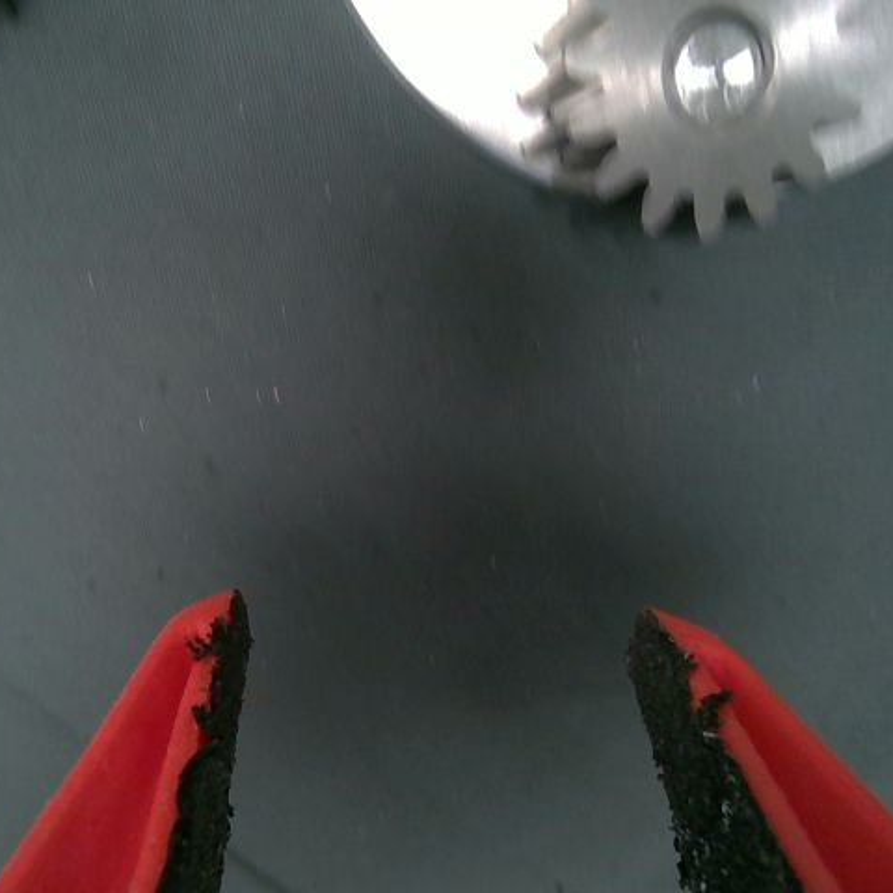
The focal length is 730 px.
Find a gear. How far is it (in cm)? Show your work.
Pixel: (698, 101)
Edges: (546, 119), (843, 119)
Apparent span = 843 - 546 = 297 px
Physical span ≈ 4.7 cm
Depth = focal length × physical span / apparent span = 730 × 4.7 / 297 = 11.6 cm
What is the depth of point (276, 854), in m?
0.174
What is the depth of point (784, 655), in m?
0.164
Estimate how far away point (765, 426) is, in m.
0.147
